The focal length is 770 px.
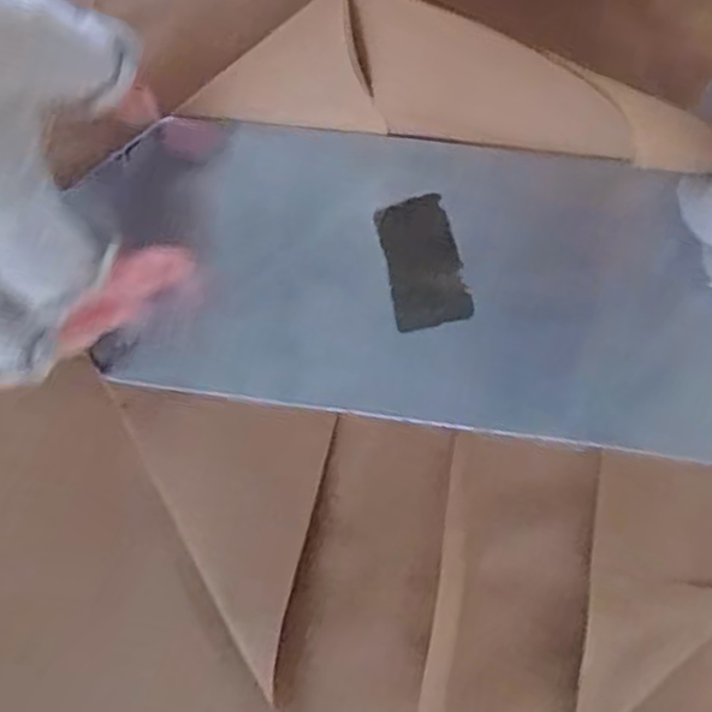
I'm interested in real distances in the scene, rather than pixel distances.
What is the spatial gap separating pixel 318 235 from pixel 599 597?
0.486ft

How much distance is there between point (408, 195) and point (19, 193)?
0.118 metres

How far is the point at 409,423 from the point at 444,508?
0.028 m

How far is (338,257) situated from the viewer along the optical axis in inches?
10.98

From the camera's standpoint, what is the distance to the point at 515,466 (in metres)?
0.256

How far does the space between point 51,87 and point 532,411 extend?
0.182 m

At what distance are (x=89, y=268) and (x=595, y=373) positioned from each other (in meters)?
0.162

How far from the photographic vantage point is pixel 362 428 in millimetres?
271

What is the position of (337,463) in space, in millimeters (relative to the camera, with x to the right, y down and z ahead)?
(-3, 32, 271)

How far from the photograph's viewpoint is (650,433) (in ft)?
0.798

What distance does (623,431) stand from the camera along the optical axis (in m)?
0.246

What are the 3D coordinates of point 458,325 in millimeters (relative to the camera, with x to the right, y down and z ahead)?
(36, -11, 264)

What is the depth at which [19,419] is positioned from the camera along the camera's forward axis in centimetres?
29.7

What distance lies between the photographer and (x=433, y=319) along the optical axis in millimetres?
267

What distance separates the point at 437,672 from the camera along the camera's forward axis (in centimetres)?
24.7

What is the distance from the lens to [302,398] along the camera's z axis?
27.7cm

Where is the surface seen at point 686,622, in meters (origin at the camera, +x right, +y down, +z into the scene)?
(0.100, 0.077, 0.238)

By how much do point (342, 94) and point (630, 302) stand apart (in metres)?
0.127
